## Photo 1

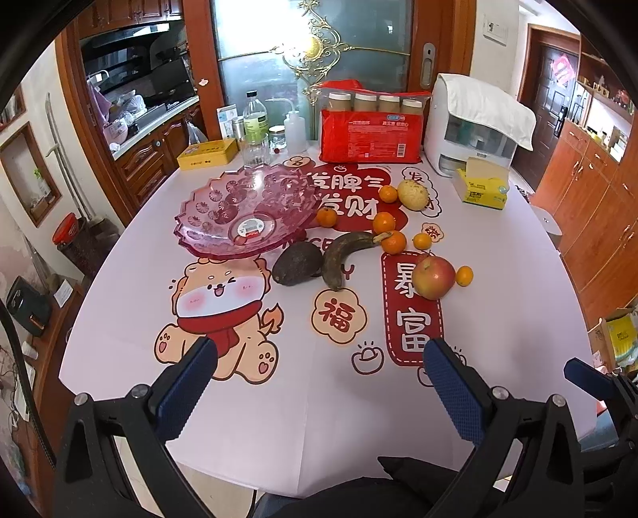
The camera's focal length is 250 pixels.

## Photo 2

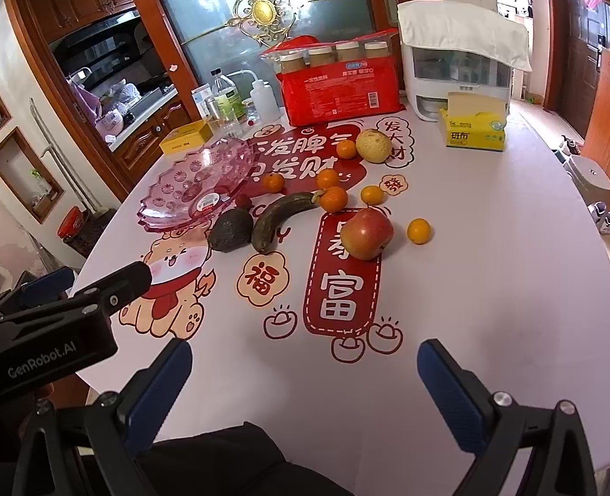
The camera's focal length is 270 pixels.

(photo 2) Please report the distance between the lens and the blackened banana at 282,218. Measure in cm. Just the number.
44

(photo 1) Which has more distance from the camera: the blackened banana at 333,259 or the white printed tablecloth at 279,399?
blackened banana

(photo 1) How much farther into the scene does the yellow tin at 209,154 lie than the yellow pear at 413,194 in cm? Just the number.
16

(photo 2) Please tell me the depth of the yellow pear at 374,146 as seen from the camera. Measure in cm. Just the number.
45

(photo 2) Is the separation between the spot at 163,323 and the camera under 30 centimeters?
no

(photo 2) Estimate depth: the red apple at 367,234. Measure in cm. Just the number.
33

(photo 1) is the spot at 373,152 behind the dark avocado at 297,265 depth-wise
yes

